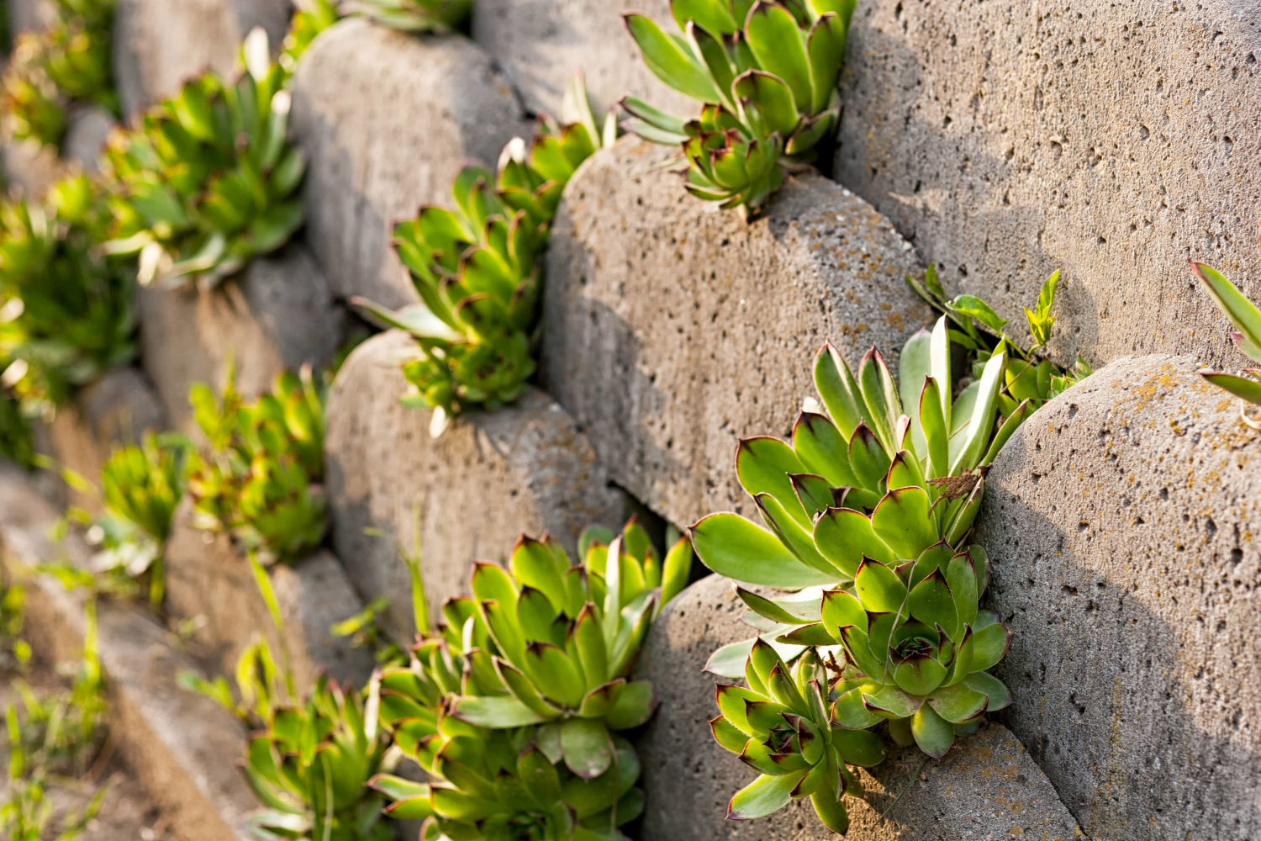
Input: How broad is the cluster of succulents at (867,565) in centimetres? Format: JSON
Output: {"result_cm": 16.8}
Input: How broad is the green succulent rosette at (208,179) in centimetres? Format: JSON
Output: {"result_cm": 17.1}
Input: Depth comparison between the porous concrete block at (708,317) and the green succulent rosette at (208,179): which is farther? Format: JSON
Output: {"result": "green succulent rosette"}
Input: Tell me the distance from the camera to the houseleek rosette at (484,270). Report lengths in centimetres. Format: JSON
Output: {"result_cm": 108.3}
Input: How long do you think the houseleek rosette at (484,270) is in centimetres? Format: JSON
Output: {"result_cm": 25.5}
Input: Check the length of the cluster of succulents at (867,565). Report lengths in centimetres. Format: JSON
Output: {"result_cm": 26.8}
